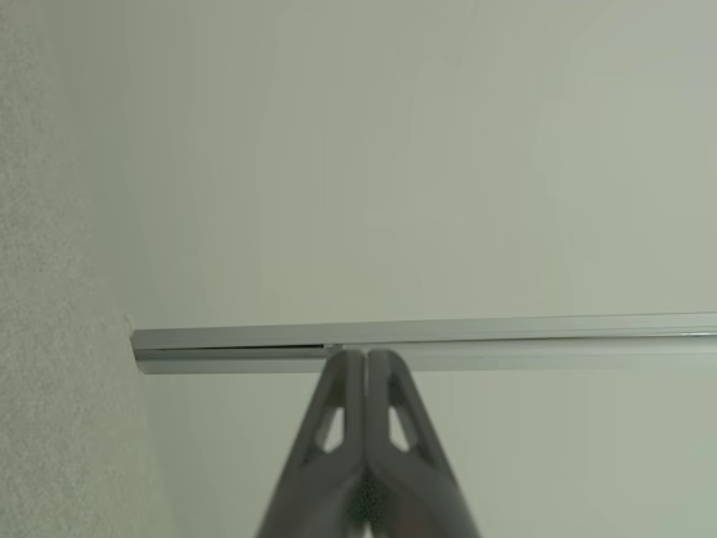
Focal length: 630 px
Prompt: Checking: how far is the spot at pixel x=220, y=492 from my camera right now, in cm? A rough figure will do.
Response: 84

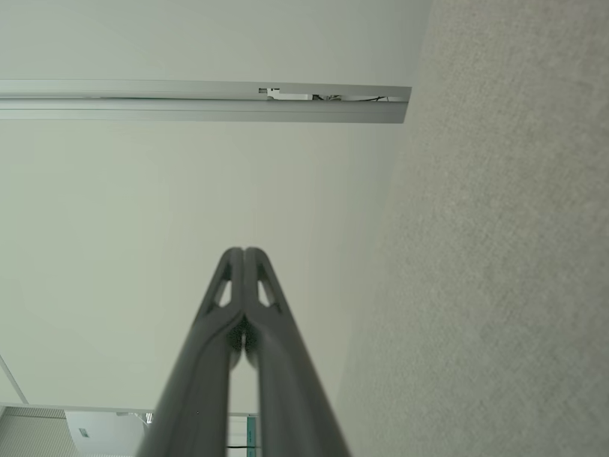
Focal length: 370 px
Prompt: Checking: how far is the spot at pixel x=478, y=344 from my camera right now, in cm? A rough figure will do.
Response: 23

